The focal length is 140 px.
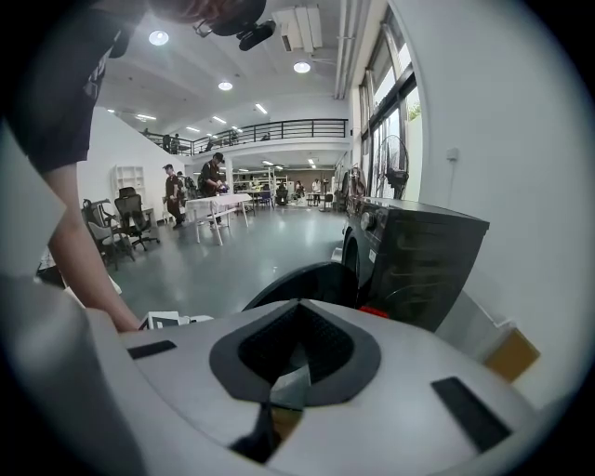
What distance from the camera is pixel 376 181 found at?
9.897ft

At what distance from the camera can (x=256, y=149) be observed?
5.028 m

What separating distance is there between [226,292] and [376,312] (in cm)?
124.5

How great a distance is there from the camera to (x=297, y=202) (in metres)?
5.579

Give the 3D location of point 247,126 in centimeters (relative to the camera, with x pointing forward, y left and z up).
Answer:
(471.3, 217.1, 421.3)

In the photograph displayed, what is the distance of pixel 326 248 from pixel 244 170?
214.61 inches

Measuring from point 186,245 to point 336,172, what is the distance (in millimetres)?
5511

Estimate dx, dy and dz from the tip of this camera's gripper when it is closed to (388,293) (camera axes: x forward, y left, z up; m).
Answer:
(0.314, -0.309, -0.164)

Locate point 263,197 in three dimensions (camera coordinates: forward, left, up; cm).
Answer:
(499.3, 139.4, 123.4)

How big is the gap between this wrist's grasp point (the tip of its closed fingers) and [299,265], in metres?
1.609

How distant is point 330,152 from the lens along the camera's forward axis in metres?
5.058

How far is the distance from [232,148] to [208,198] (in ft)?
14.345

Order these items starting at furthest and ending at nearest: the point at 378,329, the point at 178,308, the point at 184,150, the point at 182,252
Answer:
the point at 184,150, the point at 182,252, the point at 178,308, the point at 378,329

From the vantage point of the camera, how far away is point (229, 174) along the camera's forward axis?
5.352m

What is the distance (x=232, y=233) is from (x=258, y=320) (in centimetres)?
288.8

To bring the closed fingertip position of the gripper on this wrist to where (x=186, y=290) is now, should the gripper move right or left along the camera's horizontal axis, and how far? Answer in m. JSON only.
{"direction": "left", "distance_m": 1.119}

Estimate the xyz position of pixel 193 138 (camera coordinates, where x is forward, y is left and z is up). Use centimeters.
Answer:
(479.0, 491.7, 421.1)

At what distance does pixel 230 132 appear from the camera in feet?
15.884

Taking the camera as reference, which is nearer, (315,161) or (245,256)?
(245,256)

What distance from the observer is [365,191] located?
3626 millimetres

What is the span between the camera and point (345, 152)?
197.93 inches

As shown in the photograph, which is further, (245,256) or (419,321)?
(245,256)

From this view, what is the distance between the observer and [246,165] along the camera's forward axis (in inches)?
220.94

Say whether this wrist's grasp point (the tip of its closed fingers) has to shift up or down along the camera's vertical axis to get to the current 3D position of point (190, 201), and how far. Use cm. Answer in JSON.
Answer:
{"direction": "up", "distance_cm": 51.3}

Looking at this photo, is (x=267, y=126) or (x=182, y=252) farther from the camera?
(x=267, y=126)

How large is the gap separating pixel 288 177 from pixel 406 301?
5.889 meters

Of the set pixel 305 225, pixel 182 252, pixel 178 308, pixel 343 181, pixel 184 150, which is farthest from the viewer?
pixel 184 150
